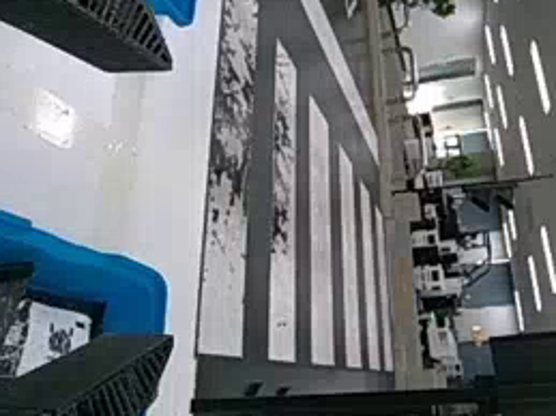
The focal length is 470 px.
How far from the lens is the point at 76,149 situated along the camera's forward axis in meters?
0.500

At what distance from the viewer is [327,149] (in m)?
4.370

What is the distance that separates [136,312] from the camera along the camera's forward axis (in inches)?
18.47

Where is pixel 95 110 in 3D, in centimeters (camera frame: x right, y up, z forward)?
(-19.5, 10.6, 53.3)

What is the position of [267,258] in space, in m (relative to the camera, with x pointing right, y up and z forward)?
(-0.052, -0.294, 2.773)

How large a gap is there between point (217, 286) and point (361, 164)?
3.925 metres

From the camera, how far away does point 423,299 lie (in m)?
9.603

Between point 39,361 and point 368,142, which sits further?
point 368,142

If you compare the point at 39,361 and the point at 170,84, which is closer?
the point at 39,361

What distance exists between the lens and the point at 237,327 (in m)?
2.347

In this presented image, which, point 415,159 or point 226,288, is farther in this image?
point 415,159

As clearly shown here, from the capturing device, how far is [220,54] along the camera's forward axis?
2549 mm

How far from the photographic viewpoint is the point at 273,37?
3.384 metres

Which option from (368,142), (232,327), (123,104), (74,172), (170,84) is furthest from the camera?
(368,142)

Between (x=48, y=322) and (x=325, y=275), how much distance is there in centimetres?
346.5

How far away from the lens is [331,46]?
5.100 metres

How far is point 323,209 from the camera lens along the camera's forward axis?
3972 millimetres

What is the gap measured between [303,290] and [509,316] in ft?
30.468

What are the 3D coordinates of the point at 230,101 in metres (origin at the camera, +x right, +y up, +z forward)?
(-0.247, 0.581, 2.587)

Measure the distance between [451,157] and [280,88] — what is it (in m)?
7.646

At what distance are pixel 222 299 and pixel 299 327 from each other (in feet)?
3.421

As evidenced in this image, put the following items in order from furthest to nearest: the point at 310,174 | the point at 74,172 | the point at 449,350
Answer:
the point at 449,350
the point at 310,174
the point at 74,172

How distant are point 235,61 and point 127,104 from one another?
2.253m
